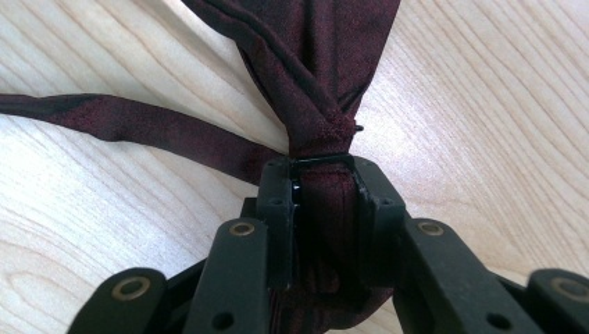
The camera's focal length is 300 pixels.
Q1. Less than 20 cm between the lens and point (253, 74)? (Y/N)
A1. Y

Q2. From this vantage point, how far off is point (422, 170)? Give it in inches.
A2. ~4.5 in

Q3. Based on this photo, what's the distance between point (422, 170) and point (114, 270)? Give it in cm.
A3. ~12.0 cm

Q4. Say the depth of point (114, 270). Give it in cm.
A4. ~10.9 cm

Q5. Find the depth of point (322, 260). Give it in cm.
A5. ~9.3 cm

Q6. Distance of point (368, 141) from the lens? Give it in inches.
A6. ~4.3 in

